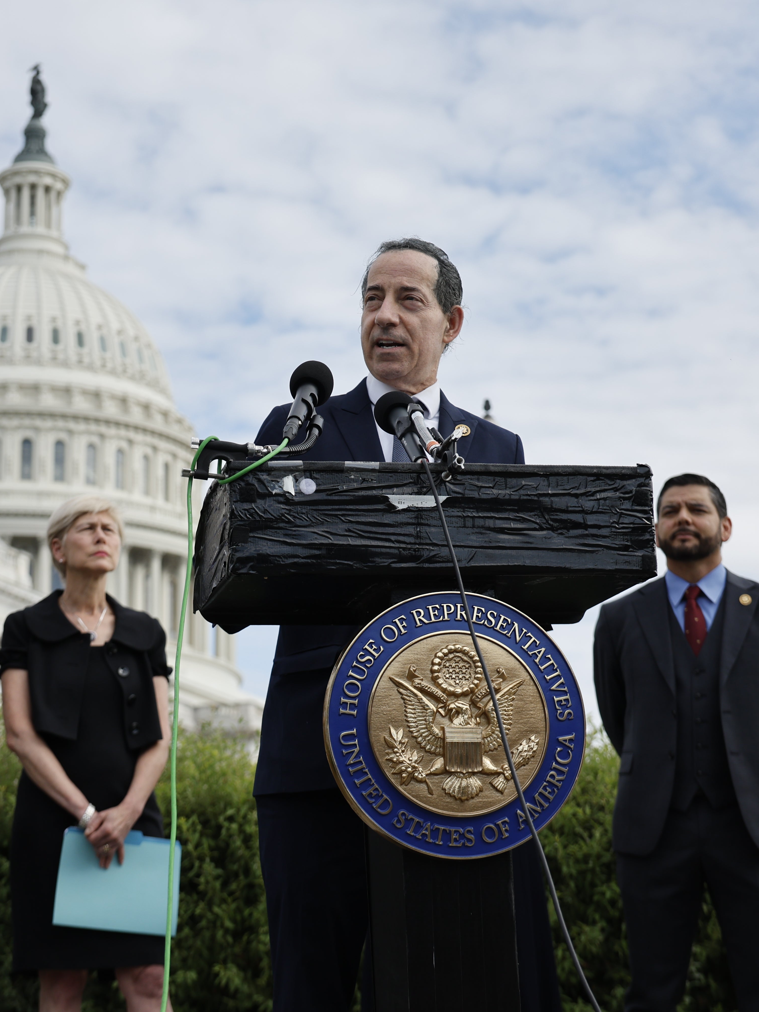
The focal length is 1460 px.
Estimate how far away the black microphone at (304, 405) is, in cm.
331.6
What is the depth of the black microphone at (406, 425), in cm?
311.1
